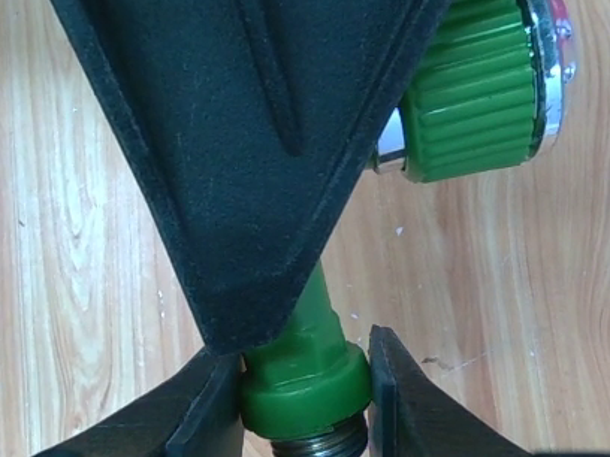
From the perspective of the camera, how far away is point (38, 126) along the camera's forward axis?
322 mm

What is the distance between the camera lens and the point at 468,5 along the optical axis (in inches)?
4.19

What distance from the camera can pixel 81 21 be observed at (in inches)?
3.37

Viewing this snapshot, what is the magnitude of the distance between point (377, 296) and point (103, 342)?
0.132m

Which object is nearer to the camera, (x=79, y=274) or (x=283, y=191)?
(x=283, y=191)

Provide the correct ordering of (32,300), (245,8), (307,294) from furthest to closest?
(32,300) > (307,294) > (245,8)

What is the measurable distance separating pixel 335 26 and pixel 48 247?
25.6 cm

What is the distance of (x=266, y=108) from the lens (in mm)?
97

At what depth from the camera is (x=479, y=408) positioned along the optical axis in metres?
0.304

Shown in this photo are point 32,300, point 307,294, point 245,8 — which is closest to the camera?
point 245,8

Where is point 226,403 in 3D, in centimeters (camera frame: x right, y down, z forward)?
(-1.2, 2.8, 10.1)

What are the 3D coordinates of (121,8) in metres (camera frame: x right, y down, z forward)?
(-0.025, -0.030, 0.090)

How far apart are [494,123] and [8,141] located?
276 mm

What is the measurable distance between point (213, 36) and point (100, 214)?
0.783 ft

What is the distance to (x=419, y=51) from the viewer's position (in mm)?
93

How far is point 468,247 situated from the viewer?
316mm

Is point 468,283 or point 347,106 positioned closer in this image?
point 347,106

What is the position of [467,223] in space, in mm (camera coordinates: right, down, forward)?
(81, -3, 318)

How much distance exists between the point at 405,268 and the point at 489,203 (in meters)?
0.054

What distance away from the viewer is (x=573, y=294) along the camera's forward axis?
31.3 cm

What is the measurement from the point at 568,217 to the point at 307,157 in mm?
257

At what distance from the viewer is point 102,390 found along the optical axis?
0.302 m

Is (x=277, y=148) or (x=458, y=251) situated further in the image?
(x=458, y=251)
